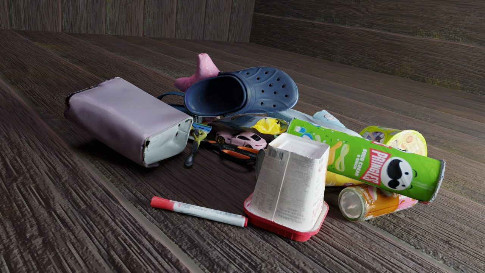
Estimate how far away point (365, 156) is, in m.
0.52
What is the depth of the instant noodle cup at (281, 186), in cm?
51.8
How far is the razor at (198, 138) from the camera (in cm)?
71.2
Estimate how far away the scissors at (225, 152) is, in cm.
76.1
